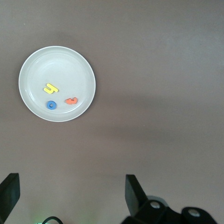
Right now, the beige plate at pixel column 57, row 61 is 14.4 inches from the gripper tips.
